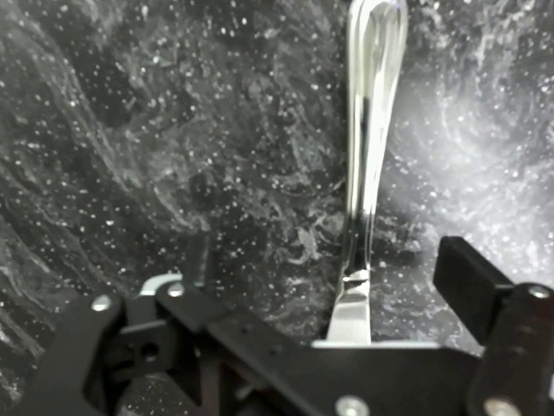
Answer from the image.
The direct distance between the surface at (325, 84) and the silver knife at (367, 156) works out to 3 cm.
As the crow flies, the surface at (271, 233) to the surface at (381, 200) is 5 cm.
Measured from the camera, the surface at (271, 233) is 17 cm away.
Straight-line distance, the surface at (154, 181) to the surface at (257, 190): 4 cm.
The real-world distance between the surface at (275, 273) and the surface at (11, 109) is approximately 11 cm.
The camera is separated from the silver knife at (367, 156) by 16 cm.
